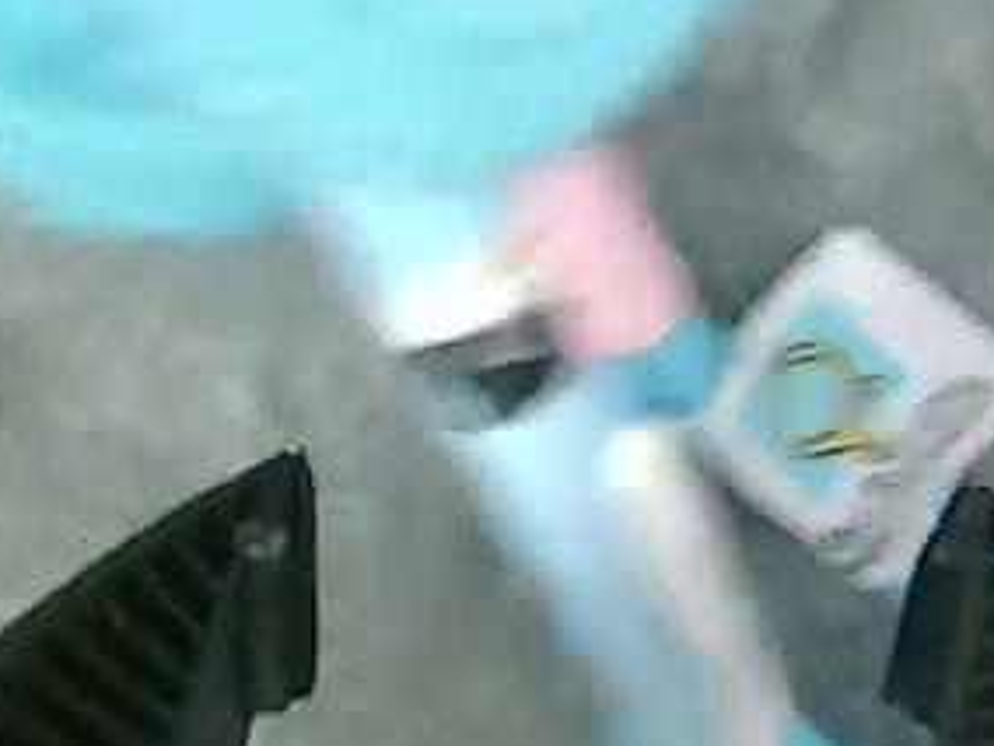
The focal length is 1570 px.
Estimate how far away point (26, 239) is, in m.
0.154
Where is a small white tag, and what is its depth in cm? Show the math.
Position in the image: (862, 394)
Opposite edges: (774, 516), (942, 292)
Size in pixels = √((942 - 774)² + (516 - 292)²) = 280 px
True size ≈ 3.0 cm
Distance = focal length × true size / size in pixels = 1570 × 3.0 / 280 = 16.8 cm
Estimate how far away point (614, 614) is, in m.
0.164
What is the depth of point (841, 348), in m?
0.170
